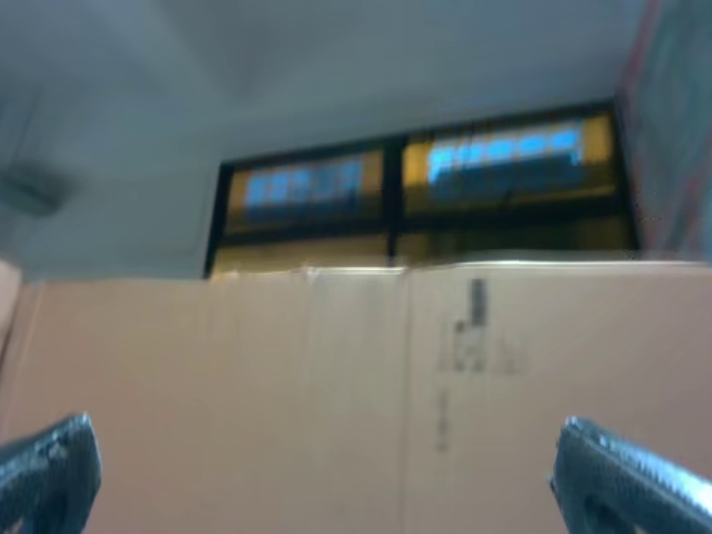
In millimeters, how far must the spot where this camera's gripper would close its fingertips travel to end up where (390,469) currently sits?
563

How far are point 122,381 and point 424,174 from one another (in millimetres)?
1812

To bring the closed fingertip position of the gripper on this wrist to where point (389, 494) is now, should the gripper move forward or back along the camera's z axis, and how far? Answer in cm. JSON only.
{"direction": "forward", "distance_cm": 50.8}

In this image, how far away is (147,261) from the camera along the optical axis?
258.2cm

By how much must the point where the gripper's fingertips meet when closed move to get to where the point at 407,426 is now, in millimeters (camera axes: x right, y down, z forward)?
(71, 169, 526)

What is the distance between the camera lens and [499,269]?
64.7 cm

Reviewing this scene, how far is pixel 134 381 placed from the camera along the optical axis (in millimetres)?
752

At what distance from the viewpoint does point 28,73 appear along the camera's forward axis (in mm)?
2071

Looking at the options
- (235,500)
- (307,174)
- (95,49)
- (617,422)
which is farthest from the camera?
(307,174)

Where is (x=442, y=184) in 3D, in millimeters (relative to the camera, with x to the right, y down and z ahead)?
(398, -382, 2264)

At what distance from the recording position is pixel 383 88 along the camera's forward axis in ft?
6.90

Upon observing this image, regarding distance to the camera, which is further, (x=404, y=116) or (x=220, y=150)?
(x=220, y=150)

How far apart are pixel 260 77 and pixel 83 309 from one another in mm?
1531

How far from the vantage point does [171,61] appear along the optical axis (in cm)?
199.6

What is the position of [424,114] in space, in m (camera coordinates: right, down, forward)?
(0.313, -0.701, 2.237)

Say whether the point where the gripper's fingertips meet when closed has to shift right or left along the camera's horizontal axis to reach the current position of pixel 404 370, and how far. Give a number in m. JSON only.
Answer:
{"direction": "right", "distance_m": 0.069}

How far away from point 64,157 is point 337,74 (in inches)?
66.95

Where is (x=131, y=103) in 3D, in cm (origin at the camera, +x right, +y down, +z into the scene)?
(-107.8, -78.5, 222.6)

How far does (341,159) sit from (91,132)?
4.343 feet

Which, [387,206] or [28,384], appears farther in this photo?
[387,206]

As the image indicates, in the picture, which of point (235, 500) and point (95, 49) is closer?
point (235, 500)

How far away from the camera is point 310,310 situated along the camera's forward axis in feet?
2.30

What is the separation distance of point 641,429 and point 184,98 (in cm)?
221.0

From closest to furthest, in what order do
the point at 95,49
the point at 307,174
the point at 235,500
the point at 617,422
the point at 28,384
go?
the point at 617,422
the point at 235,500
the point at 28,384
the point at 95,49
the point at 307,174

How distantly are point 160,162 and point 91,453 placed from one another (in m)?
2.83

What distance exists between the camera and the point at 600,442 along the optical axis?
8.4 centimetres

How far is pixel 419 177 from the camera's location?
2.31 m
